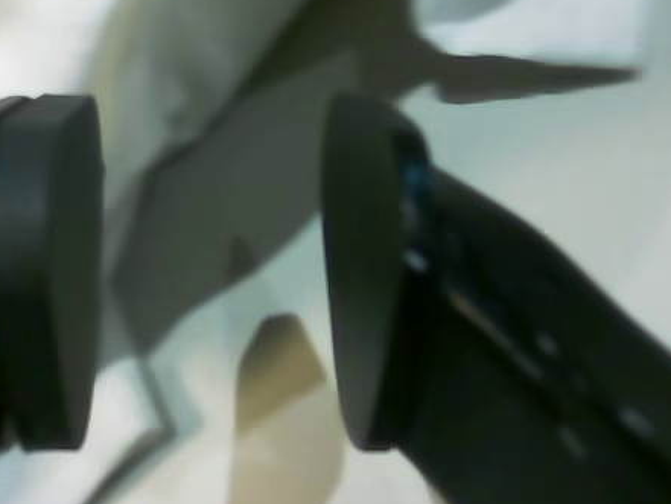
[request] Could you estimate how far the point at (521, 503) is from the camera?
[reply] 0.07 metres
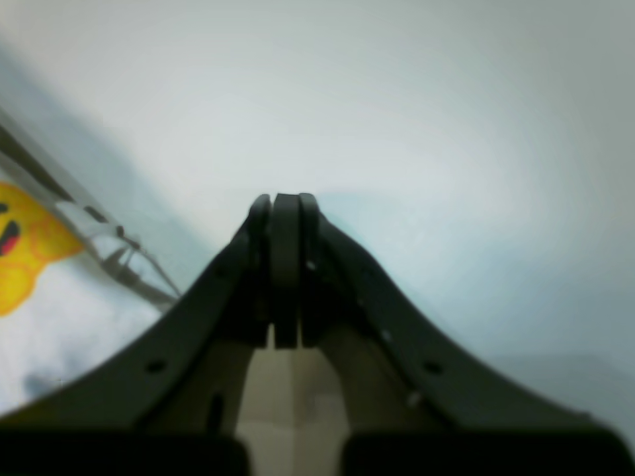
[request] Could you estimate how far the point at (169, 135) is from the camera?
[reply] 0.16 metres
